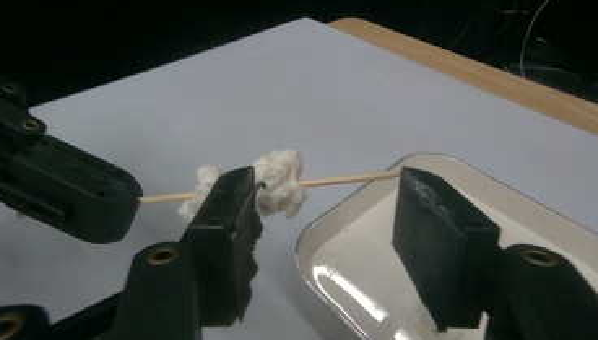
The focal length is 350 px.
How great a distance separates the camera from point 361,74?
400 mm

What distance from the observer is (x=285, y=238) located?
235mm

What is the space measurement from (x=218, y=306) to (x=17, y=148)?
0.098 meters

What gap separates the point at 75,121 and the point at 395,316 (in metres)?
0.337

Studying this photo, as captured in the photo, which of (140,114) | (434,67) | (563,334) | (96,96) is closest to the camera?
(563,334)

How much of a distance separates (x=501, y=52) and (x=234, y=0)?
4.384 feet

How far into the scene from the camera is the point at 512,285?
0.207 ft

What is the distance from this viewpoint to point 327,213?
8.86 inches

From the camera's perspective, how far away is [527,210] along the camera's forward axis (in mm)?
233

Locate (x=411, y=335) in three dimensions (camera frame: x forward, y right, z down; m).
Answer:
(0.186, 0.060, 0.088)

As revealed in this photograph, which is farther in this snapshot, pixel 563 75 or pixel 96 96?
pixel 563 75

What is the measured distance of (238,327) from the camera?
191mm

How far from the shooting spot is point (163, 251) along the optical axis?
0.228ft

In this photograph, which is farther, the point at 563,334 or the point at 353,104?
the point at 353,104

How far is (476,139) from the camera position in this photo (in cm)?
31.0

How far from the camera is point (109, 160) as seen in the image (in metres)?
0.298

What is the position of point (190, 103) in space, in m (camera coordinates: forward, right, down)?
(0.362, -0.111, -0.068)

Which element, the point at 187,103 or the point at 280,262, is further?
the point at 187,103

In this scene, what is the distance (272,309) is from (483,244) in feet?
0.503

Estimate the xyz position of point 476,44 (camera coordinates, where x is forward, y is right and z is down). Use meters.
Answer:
(1.437, 0.715, -0.503)

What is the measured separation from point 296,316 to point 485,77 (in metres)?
0.380

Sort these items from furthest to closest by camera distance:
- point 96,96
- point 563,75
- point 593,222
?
point 563,75
point 96,96
point 593,222

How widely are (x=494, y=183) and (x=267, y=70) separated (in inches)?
10.55
